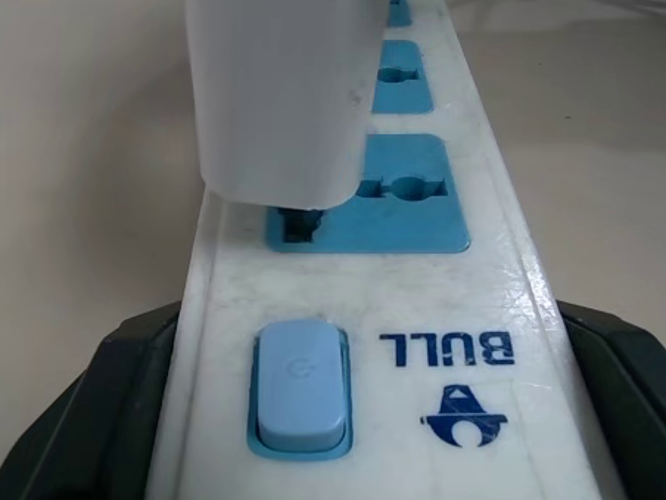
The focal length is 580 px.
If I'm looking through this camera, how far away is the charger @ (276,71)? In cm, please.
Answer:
7 cm
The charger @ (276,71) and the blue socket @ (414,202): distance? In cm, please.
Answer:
4 cm
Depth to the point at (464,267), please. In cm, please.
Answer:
9 cm
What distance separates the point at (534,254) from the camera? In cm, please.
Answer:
9 cm
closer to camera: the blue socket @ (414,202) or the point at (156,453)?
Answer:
the point at (156,453)
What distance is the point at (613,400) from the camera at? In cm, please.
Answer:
7 cm
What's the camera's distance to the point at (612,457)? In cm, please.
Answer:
7 cm
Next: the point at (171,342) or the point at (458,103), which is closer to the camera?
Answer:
the point at (171,342)
